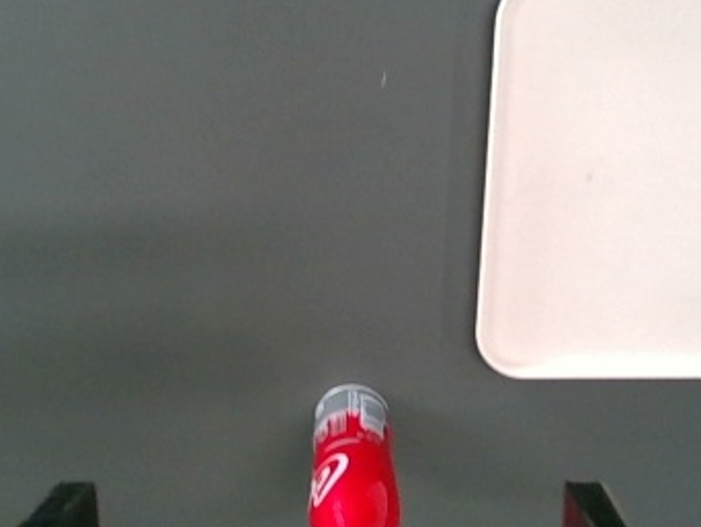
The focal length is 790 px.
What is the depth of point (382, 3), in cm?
47.3
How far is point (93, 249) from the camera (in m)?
0.508
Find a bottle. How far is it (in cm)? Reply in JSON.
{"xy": [351, 495], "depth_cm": 44.4}
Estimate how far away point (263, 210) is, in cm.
50.6
